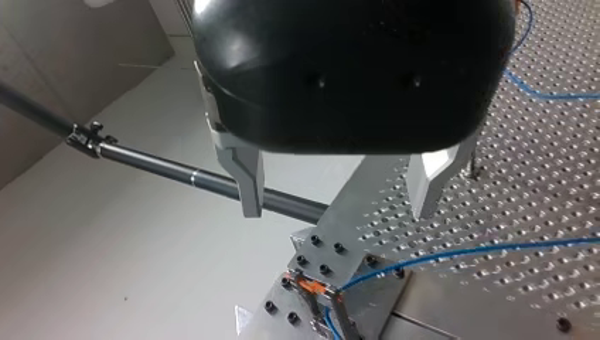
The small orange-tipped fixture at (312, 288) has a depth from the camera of 24.0 centimetres.
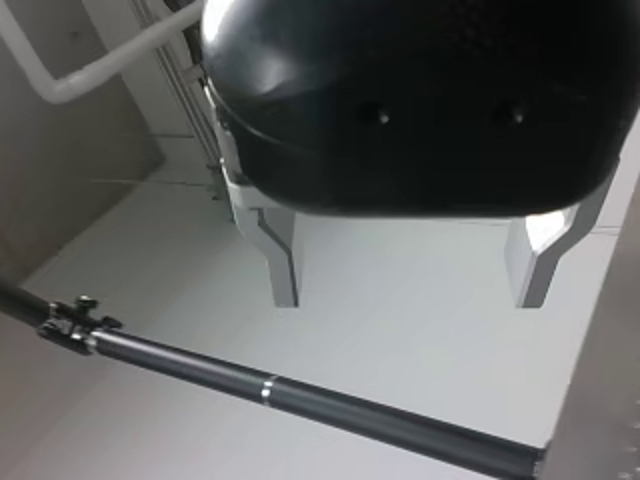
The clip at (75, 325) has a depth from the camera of 71.1 centimetres.
